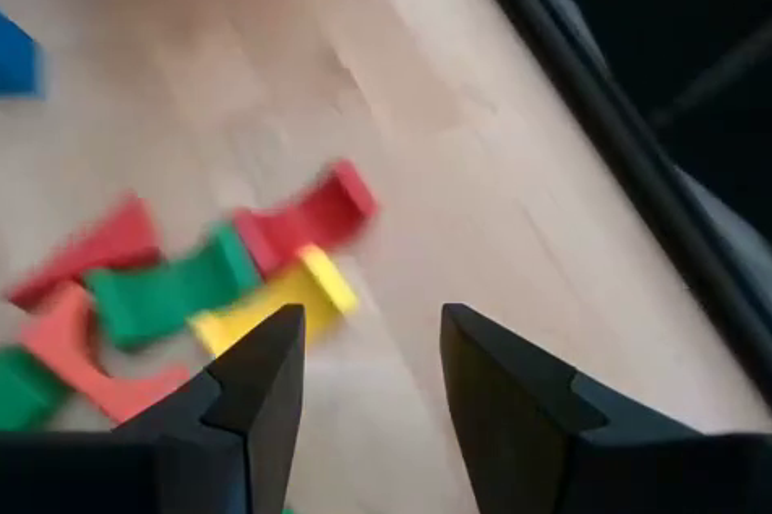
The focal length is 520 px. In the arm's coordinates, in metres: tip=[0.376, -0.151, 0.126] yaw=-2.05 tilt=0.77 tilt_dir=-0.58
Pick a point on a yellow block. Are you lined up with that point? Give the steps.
Yellow block: pixel (310, 286)
Going straight down, the gripper lands at: (316, 392)
Gap right in the picture: about -0.006 m
Gap up in the picture: about 0.039 m
Picture right, in the arm's axes = (cos(yaw), sin(yaw)) = (cos(-2.05), sin(-2.05)) = (-0.461, -0.887)
Picture up, in the arm's axes = (-sin(yaw), cos(yaw)) = (0.887, -0.461)
Move = gap right * picture right + gap up * picture up = -0.006 * (-0.461, -0.887) + 0.039 * (0.887, -0.461) = (0.037, -0.013) m
New position = tip + move = (0.376, -0.151) + (0.037, -0.013) = (0.413, -0.164) m
Distance to move = sqrt(0.037^2 + (-0.013)^2) = 0.039 m
Lined up (within 0.02 m)? 0.039 >= 0.02, so no
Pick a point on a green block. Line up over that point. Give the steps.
Green block: pixel (148, 300)
Going straight down, the gripper lands at: (316, 392)
Gap right in the picture: about -0.070 m
Gap up in the picture: about 0.031 m
Picture right, in the arm's axes = (cos(yaw), sin(yaw)) = (cos(-2.05), sin(-2.05)) = (-0.461, -0.887)
Picture up, in the arm's axes = (-sin(yaw), cos(yaw)) = (0.887, -0.461)
Move = gap right * picture right + gap up * picture up = -0.070 * (-0.461, -0.887) + 0.031 * (0.887, -0.461) = (0.060, 0.048) m
New position = tip + move = (0.376, -0.151) + (0.060, 0.048) = (0.436, -0.103) m
Distance to move = sqrt(0.060^2 + 0.048^2) = 0.077 m
Lined up to begin with (within 0.02 m)? 0.077 >= 0.02, so no
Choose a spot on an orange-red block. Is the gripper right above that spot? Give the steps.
Orange-red block: pixel (54, 336)
Going straight down, the gripper lands at: (316, 392)
Gap right in the picture: about -0.100 m
Gap up in the picture: about 0.014 m
Picture right, in the arm's axes = (cos(yaw), sin(yaw)) = (cos(-2.05), sin(-2.05)) = (-0.461, -0.887)
Picture up, in the arm's axes = (-sin(yaw), cos(yaw)) = (0.887, -0.461)
Move = gap right * picture right + gap up * picture up = -0.100 * (-0.461, -0.887) + 0.014 * (0.887, -0.461) = (0.059, 0.082) m
New position = tip + move = (0.376, -0.151) + (0.059, 0.082) = (0.435, -0.069) m
Distance to move = sqrt(0.059^2 + 0.082^2) = 0.101 m
Lined up (within 0.02 m)? 0.101 >= 0.02, so no
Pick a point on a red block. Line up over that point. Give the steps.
Red block: pixel (321, 219)
Going straight down, the gripper lands at: (316, 392)
Gap right in the picture: about 0.000 m
Gap up in the picture: about 0.074 m
Picture right, in the arm's axes = (cos(yaw), sin(yaw)) = (cos(-2.05), sin(-2.05)) = (-0.461, -0.887)
Picture up, in the arm's axes = (-sin(yaw), cos(yaw)) = (0.887, -0.461)
Move = gap right * picture right + gap up * picture up = 0.000 * (-0.461, -0.887) + 0.074 * (0.887, -0.461) = (0.066, -0.034) m
New position = tip + move = (0.376, -0.151) + (0.066, -0.034) = (0.442, -0.185) m
Distance to move = sqrt(0.066^2 + (-0.034)^2) = 0.074 m
Lined up to begin with (within 0.02 m)? 0.074 >= 0.02, so no
